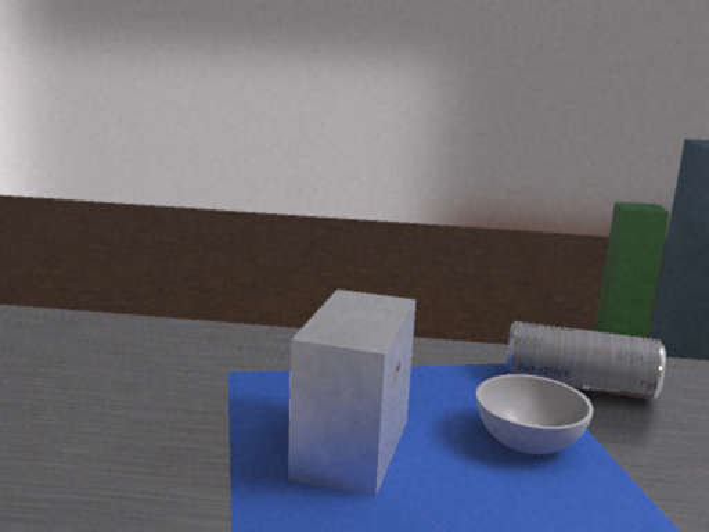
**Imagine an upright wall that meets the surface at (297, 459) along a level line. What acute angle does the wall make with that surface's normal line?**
approximately 90°

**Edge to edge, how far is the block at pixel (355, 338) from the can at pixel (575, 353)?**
approximately 4.8 inches

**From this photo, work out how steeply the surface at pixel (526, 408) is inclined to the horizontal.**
approximately 51°

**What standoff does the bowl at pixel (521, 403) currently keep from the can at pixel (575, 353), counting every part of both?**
approximately 1.9 inches

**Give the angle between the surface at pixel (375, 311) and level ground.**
approximately 0°

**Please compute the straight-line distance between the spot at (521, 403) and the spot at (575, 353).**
approximately 3.1 inches

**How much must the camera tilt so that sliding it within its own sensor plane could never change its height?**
approximately 73°

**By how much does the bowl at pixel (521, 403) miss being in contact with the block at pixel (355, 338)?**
approximately 2.1 inches

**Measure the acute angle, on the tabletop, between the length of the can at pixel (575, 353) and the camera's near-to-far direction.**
approximately 77°

